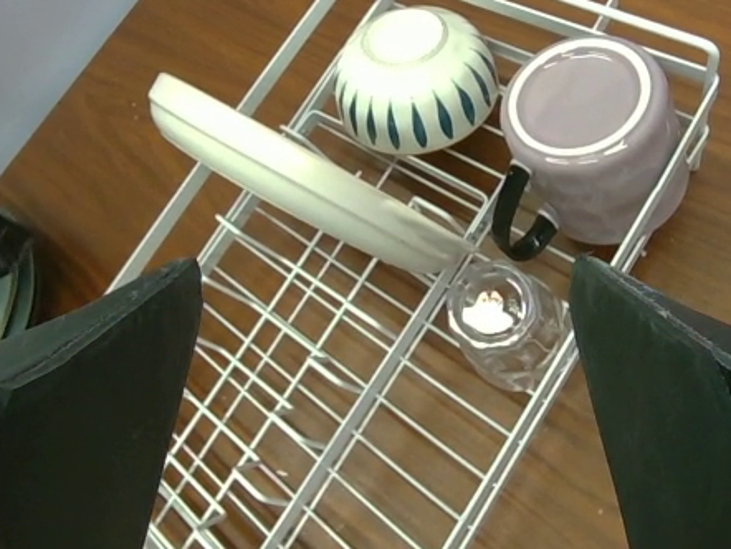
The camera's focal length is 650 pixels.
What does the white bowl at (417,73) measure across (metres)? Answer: Probably around 0.104 m.
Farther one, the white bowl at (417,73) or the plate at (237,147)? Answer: My answer is the white bowl.
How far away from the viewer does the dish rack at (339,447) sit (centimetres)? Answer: Roughly 40.3 cm from the viewpoint.
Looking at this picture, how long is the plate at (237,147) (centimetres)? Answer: Probably 15.8 cm.
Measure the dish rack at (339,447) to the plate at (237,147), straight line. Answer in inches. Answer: Roughly 8.8 in in a straight line.
